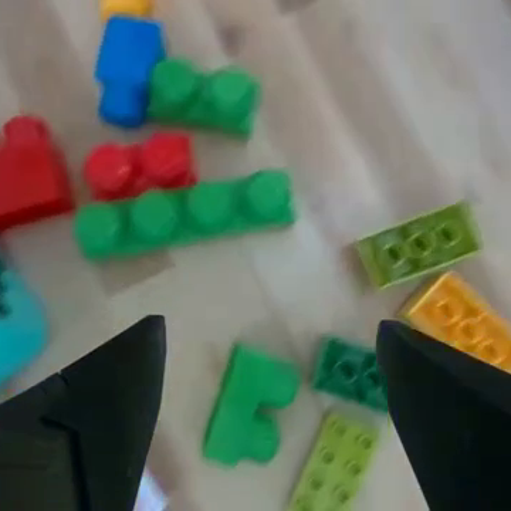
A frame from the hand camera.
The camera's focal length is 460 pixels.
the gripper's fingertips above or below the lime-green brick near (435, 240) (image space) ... below
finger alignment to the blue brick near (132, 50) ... left 67 mm and up 75 mm
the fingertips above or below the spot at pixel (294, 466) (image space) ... above
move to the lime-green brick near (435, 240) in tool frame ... right 104 mm, down 26 mm and forward 150 mm
